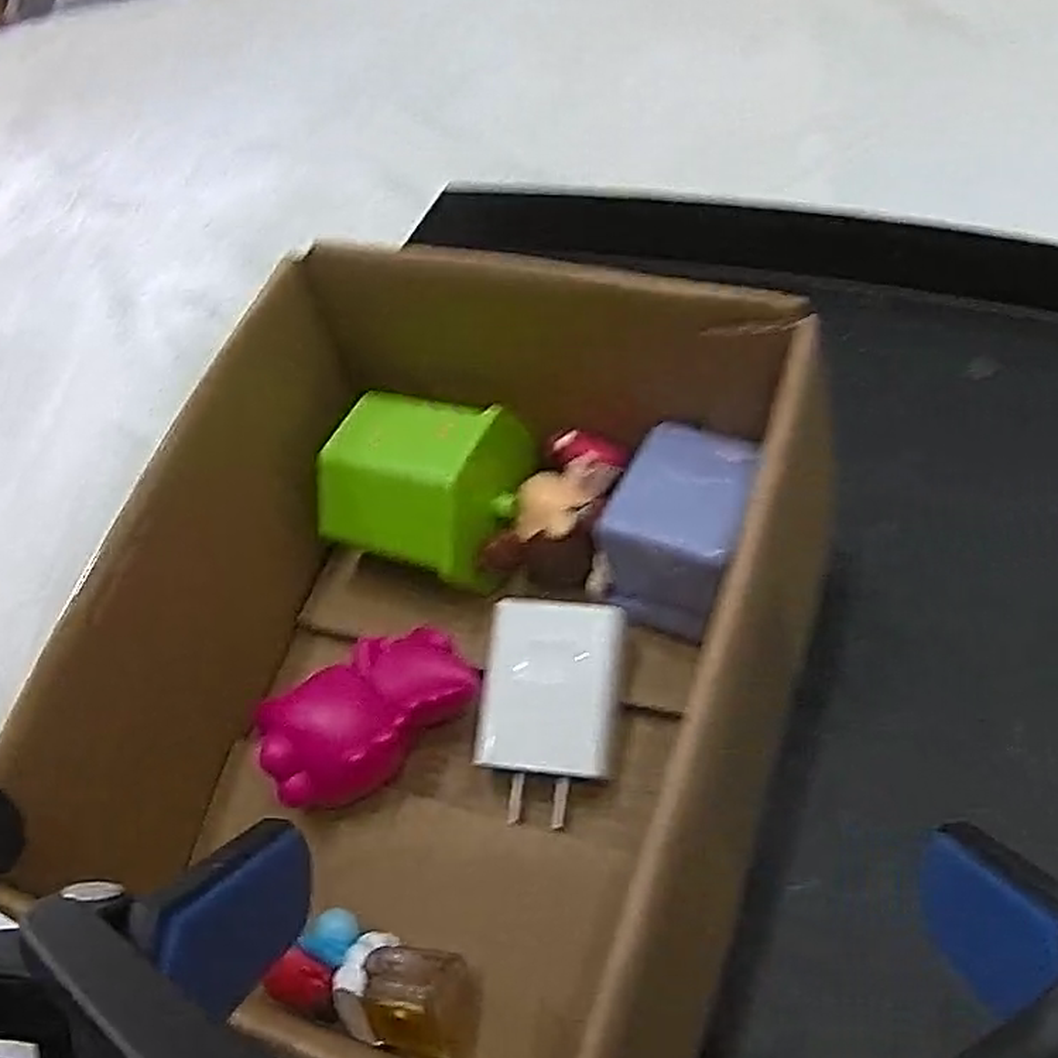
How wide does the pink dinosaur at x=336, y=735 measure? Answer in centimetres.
My estimate is 3.2 cm.
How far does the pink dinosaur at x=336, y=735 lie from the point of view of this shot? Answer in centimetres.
It's roughly 26.9 cm from the lens.
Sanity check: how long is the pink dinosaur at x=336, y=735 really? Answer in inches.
2.4 in, roughly.
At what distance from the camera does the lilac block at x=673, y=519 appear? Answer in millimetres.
I'd say 279 mm.
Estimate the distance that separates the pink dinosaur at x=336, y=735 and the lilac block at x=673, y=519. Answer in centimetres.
Around 10.6 cm, point to point.
